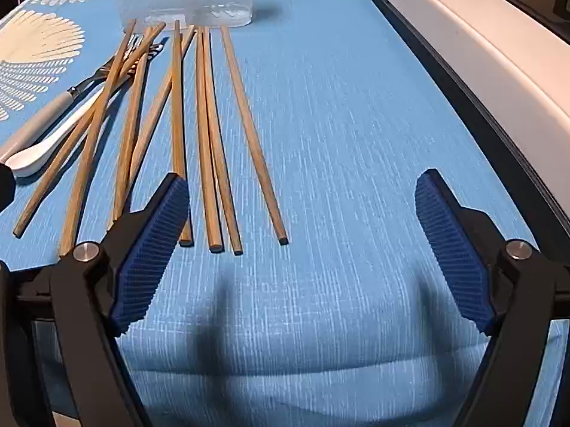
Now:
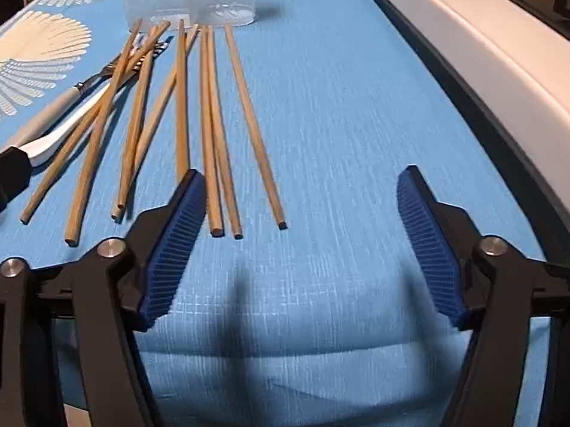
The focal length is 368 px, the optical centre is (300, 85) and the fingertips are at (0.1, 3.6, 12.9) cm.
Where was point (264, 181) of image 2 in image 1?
[263, 193]
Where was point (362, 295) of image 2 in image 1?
[366, 313]
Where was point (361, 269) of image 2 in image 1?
[365, 286]
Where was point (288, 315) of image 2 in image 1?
[291, 334]
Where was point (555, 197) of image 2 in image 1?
[557, 205]
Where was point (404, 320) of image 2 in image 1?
[414, 335]
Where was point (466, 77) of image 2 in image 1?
[468, 81]
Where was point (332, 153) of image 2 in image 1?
[333, 163]
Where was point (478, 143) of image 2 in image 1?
[480, 151]
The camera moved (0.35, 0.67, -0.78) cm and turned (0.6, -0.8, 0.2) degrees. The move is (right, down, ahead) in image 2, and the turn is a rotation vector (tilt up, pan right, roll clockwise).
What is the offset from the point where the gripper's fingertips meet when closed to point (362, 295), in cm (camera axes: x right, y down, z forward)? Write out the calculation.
Same point in image 1: (366, 313)
Lens distortion: too large to triangulate
Depth by eye ≈ 13.8 cm
Right of the camera ≈ 2.6 cm
Down from the camera ≈ 9.1 cm
From the fingertips = (right, down, depth) - fingertips = (2.6, 9.1, 13.8) - (0.1, 3.6, 12.9) = (2.5, 5.5, 0.9) cm
Between the fingers? no
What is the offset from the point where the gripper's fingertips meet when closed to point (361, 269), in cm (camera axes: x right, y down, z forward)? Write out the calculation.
Same point in image 1: (365, 286)
Lens distortion: too large to triangulate
Depth by eye ≈ 14.9 cm
Right of the camera ≈ 2.7 cm
Down from the camera ≈ 8.3 cm
From the fingertips = (right, down, depth) - fingertips = (2.7, 8.3, 14.9) - (0.1, 3.6, 12.9) = (2.6, 4.7, 2.0) cm
Between the fingers? no
